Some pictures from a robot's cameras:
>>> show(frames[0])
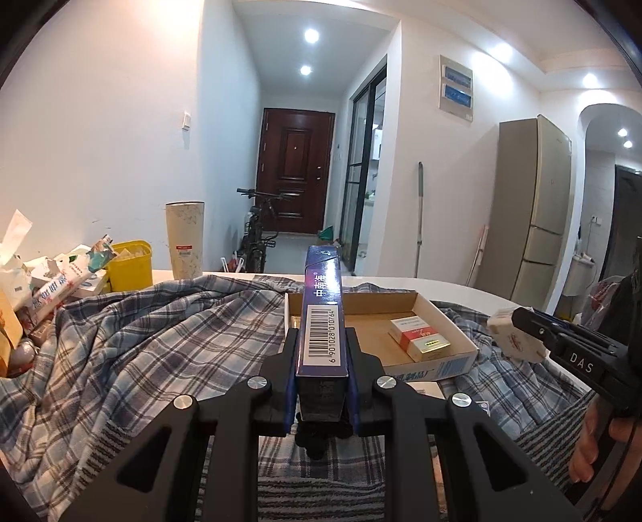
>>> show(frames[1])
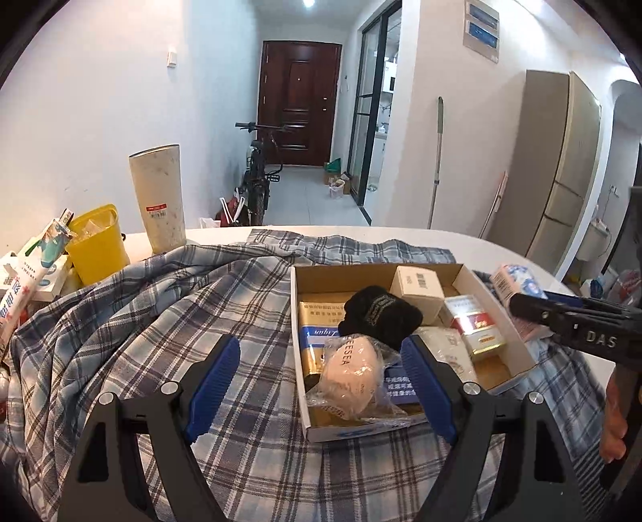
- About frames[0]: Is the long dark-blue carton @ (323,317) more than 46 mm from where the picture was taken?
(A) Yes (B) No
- A
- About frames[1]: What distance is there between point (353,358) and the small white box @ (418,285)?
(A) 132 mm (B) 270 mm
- A
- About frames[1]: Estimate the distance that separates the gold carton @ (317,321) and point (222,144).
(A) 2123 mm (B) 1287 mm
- A
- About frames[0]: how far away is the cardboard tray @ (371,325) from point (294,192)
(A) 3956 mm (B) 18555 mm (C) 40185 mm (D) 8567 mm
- A
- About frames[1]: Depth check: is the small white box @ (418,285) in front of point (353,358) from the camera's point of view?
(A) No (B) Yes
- A
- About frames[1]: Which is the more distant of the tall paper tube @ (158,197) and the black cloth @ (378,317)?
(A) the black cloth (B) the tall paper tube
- B
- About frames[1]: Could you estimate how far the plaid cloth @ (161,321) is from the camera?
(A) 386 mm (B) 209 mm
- B
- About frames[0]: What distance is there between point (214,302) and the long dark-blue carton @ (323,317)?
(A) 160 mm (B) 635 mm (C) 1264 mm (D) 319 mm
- D
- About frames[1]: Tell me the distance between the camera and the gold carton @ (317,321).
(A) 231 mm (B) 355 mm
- A
